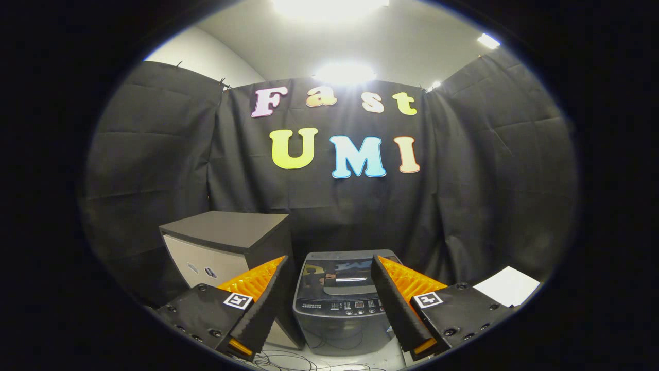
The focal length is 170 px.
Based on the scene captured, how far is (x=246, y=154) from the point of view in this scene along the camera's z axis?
3.221 feet

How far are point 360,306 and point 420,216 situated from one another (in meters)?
0.897

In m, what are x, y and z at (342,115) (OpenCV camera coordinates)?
(0.064, -0.614, 1.059)

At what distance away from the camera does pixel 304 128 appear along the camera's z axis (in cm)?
105.9

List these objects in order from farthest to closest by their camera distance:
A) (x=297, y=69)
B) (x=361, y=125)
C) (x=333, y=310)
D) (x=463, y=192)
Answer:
(x=297, y=69) → (x=361, y=125) → (x=463, y=192) → (x=333, y=310)

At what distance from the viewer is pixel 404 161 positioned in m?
1.056

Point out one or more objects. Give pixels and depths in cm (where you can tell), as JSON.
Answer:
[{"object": "matching marker", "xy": [428, 299], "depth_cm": 6.1}, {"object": "square black-and-white coded marker", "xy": [238, 300], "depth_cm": 6.0}, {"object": "washing machine", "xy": [340, 330]}, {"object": "cabinet", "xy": [206, 257], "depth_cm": 31.1}, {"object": "control panel", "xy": [355, 307], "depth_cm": 37.5}]

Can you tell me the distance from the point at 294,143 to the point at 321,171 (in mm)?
285

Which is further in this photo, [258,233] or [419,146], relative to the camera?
[419,146]

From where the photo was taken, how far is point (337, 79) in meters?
1.095

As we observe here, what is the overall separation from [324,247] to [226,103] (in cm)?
143.0

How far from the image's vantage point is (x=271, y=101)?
3.382ft

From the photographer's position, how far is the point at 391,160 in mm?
1058

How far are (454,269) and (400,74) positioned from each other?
2.720 metres

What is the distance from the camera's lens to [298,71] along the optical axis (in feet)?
5.626

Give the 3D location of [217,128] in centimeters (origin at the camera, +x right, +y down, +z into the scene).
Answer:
(-83.2, -52.8, 91.5)

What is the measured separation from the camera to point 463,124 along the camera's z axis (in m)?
0.794

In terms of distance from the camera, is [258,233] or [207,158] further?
[207,158]
